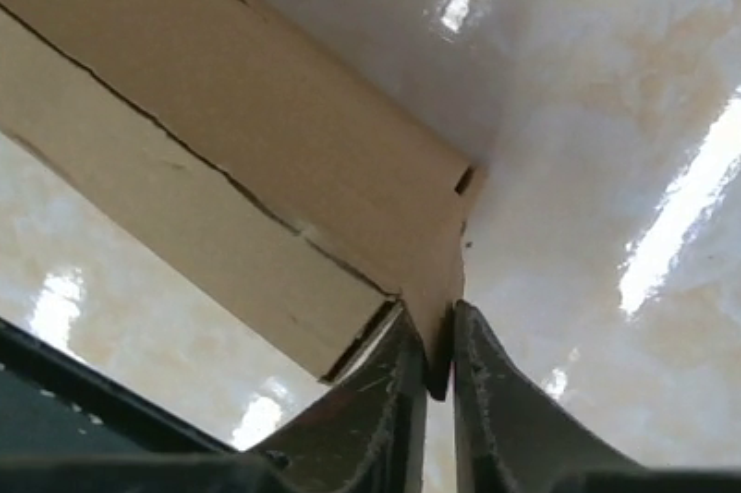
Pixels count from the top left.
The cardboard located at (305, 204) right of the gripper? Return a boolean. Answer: false
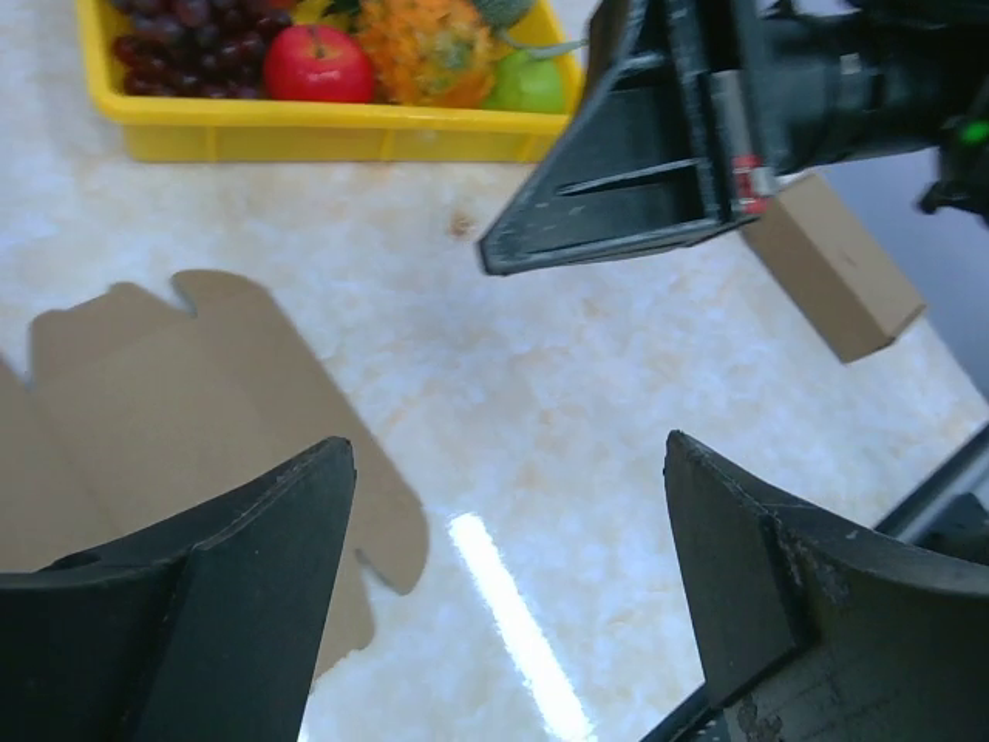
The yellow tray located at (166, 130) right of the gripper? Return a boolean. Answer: false
